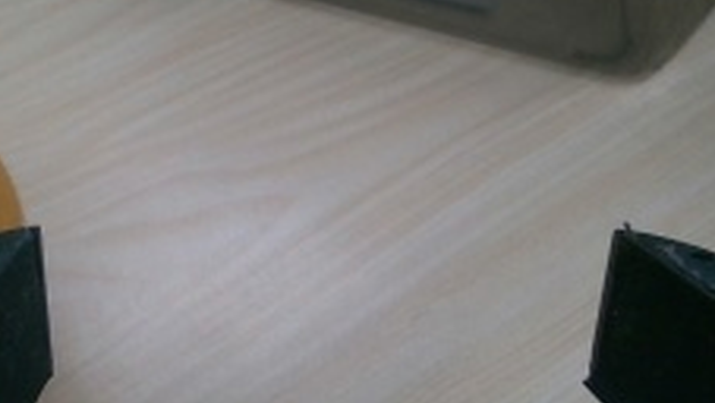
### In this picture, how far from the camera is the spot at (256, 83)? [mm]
about 268 mm

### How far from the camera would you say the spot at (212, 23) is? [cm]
about 28.6 cm

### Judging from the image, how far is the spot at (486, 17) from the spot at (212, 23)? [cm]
about 11.4 cm

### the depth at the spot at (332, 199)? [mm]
about 238 mm

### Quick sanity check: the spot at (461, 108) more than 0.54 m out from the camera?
no

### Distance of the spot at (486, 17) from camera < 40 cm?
yes

